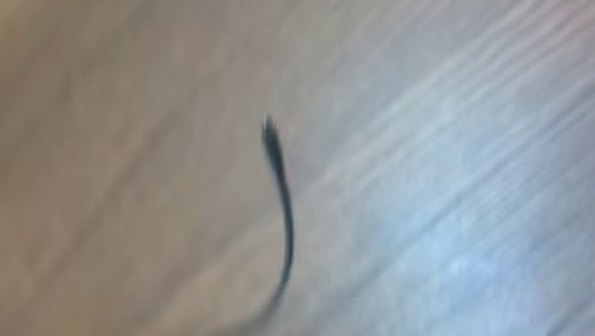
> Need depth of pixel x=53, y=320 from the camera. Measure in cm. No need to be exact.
57 cm
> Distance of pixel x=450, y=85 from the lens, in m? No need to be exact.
0.47 m
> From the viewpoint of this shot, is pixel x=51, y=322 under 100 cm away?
yes
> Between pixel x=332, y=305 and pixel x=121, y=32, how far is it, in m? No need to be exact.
0.28 m
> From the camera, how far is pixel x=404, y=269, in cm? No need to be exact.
47 cm
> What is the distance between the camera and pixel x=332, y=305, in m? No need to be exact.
0.49 m
